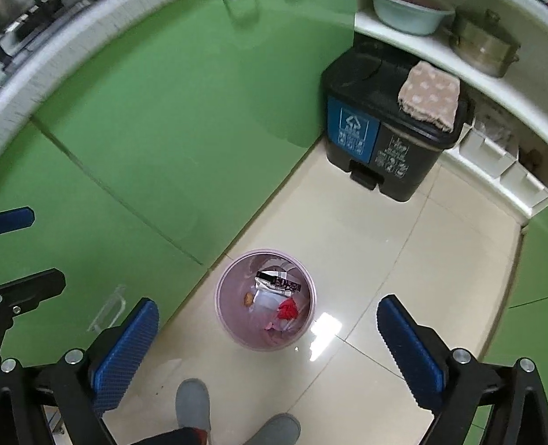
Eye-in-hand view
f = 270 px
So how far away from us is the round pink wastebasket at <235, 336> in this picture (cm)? The camera is 52.3 centimeters from the round pink wastebasket at <235, 336>.
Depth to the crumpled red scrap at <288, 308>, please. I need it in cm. Its depth is about 68.0 centimeters.
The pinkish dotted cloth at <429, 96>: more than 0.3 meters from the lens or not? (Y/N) Y
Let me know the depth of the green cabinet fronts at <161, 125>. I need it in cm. That's 36.9 centimeters.
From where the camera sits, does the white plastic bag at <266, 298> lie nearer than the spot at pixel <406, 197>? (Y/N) Y
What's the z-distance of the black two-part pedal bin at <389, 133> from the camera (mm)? Maybe 653 millimeters.
